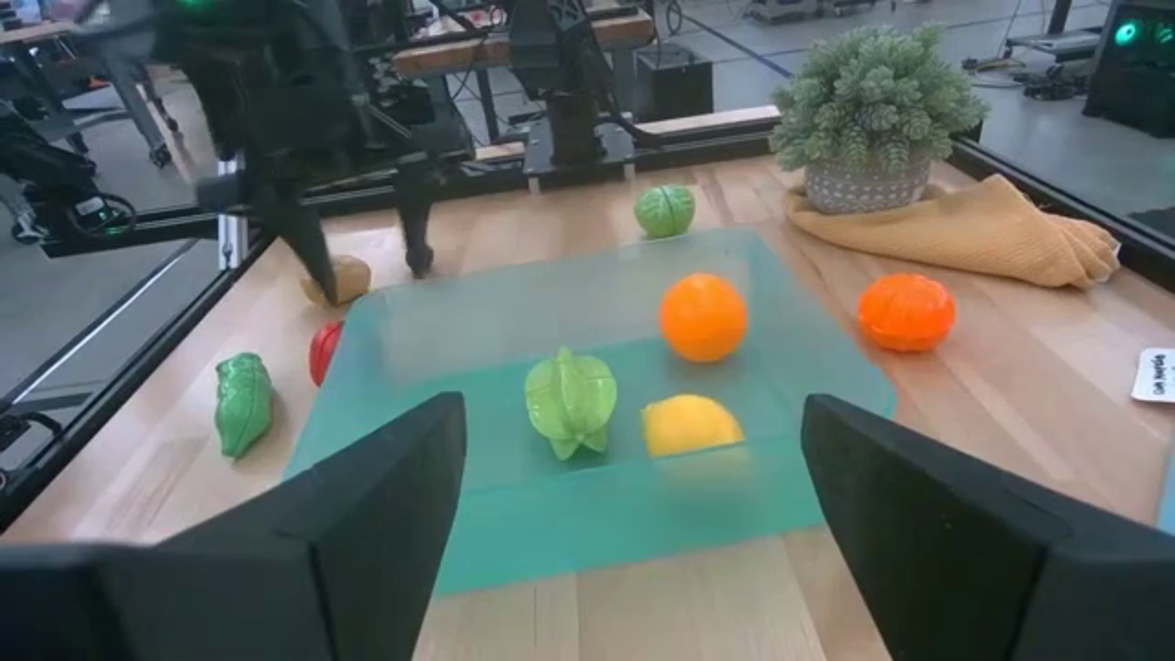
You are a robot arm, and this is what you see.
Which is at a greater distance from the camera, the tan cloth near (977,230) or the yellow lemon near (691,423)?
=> tan cloth
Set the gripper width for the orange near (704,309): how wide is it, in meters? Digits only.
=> 0.050
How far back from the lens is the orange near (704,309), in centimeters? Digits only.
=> 35.1
